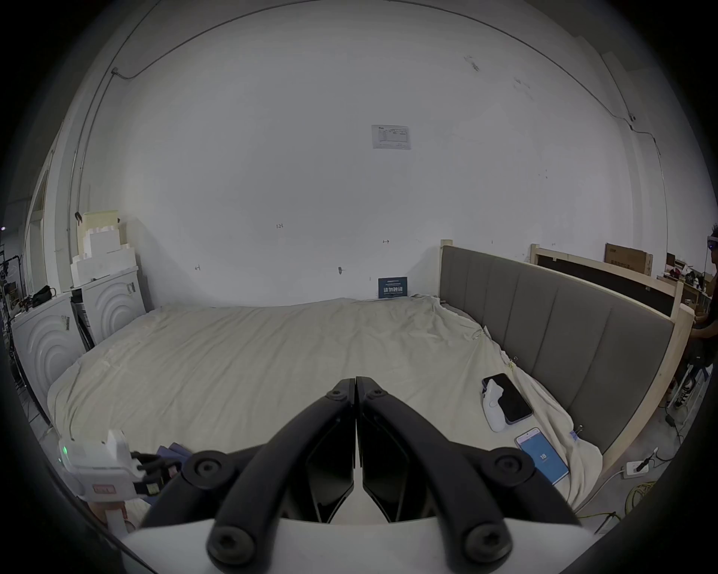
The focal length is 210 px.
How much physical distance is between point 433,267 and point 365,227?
481 millimetres

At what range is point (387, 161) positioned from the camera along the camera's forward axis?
1073mm

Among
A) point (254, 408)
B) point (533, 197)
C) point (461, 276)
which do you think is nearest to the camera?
point (254, 408)

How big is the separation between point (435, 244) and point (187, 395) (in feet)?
4.48

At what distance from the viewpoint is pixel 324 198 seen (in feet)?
3.66

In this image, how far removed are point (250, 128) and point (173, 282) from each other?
3.938 feet

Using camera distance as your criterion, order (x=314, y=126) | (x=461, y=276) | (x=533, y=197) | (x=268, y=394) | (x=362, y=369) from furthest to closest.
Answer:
(x=533, y=197) > (x=314, y=126) > (x=461, y=276) > (x=362, y=369) > (x=268, y=394)

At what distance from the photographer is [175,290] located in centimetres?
119.7

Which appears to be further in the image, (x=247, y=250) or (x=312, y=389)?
(x=247, y=250)

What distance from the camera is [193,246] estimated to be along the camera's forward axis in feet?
3.70

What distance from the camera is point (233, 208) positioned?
1.09m

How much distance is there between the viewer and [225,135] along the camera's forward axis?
3.118 feet

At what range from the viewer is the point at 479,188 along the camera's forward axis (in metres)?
1.12

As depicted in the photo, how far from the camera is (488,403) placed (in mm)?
384

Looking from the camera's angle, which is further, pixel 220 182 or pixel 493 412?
pixel 220 182

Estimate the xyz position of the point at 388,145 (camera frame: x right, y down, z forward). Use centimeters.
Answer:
(16.8, -82.3, 104.4)

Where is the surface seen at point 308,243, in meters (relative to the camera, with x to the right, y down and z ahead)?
(-0.292, -0.256, 1.179)

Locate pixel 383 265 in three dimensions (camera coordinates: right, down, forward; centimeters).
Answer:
(13.9, -12.8, 123.4)

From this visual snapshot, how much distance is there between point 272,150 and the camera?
3.334 feet

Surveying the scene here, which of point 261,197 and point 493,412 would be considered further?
point 261,197

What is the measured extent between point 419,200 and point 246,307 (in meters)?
1.22

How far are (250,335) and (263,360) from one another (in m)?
0.23

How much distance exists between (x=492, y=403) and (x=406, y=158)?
1.23m
